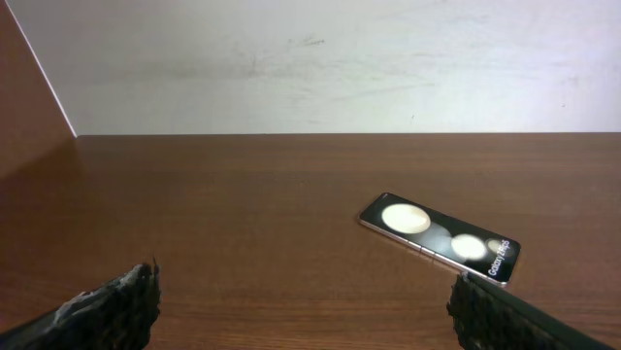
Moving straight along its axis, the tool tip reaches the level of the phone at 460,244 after 20.6 cm.
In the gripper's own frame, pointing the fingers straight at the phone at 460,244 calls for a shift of 16.5 cm right and 14.8 cm down.
